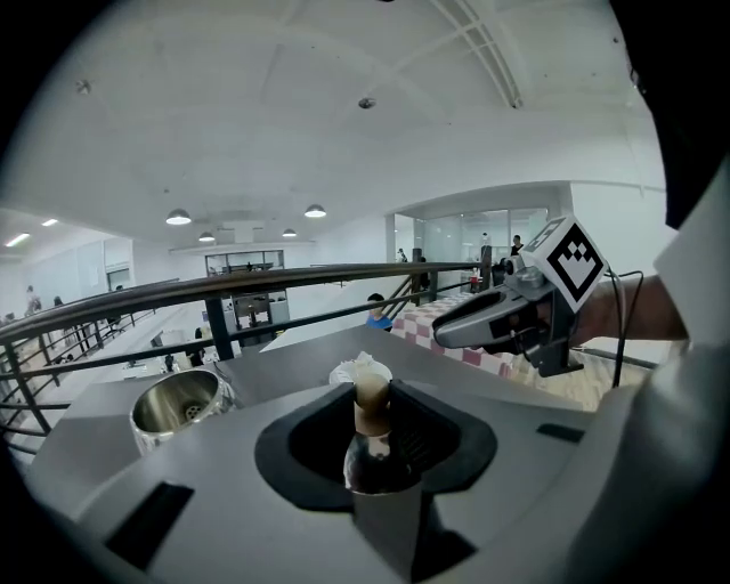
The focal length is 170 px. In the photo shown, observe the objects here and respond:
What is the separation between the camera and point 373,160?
335.7 centimetres

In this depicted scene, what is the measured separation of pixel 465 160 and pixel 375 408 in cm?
341.1

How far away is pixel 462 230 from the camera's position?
13.598 feet

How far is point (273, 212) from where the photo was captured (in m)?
5.121

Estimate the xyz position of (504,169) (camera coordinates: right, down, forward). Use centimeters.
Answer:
(199.8, -181.8, 176.5)

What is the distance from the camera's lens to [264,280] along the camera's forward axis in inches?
23.48

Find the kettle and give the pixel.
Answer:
[177, 412]

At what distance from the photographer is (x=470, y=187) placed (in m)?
2.257

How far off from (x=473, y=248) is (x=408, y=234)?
182.0cm

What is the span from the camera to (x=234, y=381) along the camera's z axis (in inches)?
14.40

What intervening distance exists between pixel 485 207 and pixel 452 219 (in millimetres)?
1039

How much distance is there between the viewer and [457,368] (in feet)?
1.420

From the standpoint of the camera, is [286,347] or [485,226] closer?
[286,347]

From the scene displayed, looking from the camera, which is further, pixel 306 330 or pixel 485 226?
pixel 485 226

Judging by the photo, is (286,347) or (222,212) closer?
(286,347)

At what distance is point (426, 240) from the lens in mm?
4914

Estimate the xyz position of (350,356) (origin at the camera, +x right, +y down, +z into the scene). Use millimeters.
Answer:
(-54, 200, 526)

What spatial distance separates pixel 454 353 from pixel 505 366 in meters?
0.246
